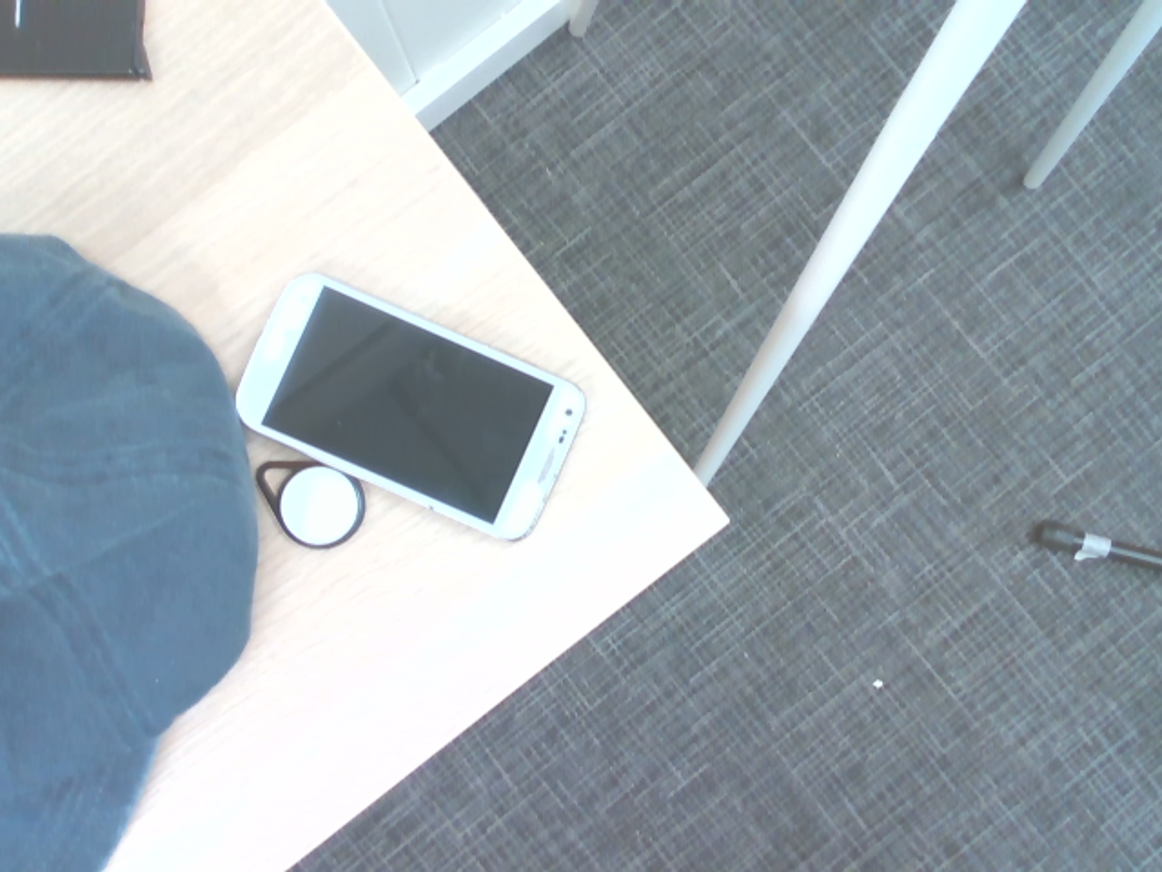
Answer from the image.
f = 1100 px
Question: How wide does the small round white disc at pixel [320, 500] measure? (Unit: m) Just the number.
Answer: 0.030

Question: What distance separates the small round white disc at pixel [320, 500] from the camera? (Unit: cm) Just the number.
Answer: 43.0

